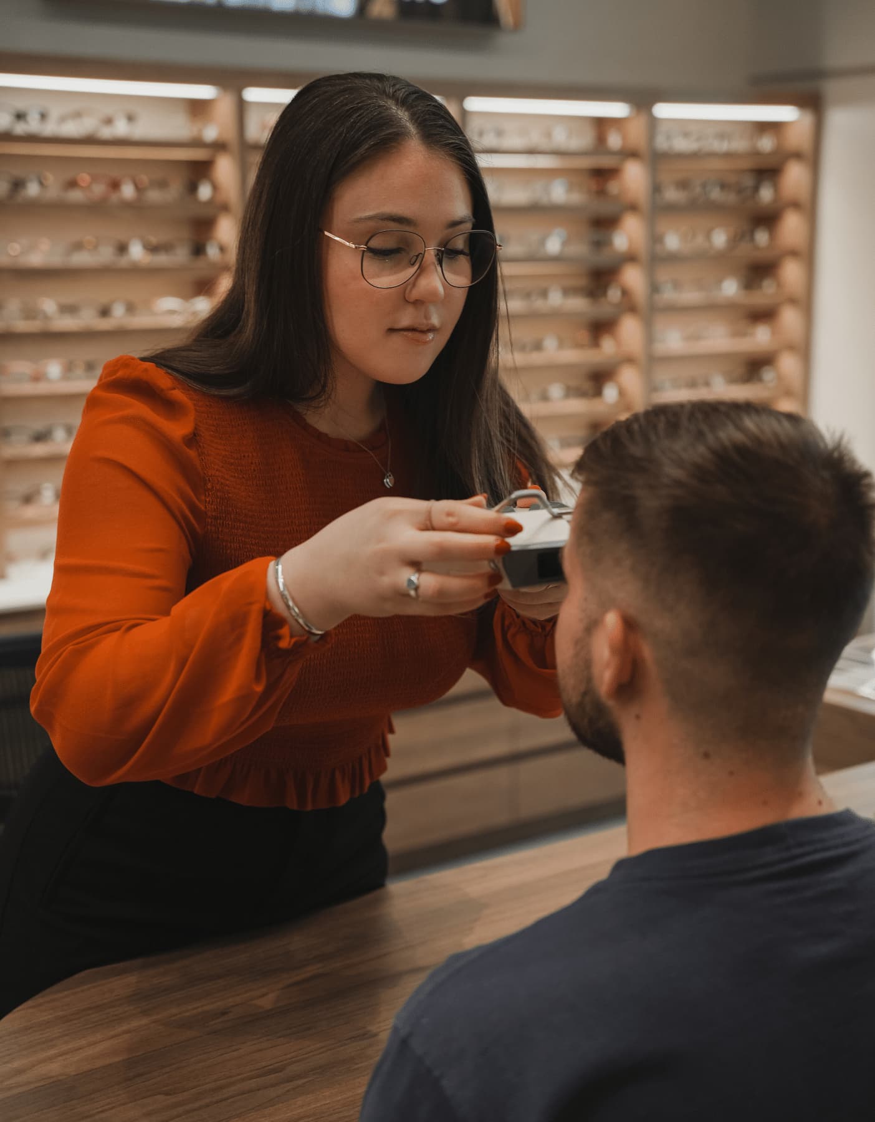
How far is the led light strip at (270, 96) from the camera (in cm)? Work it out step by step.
Edge pixels: (241, 93), (294, 95)
Actual span ~ 18.1 cm
Span in pixels = sqrt((294 - 241)**2 + (95 - 93)**2) = 53 px
Focal length ~ 1150 px
Distance from the camera = focal length * actual span / span in pixels = 1150 * 18.1 / 53 = 392.7 cm
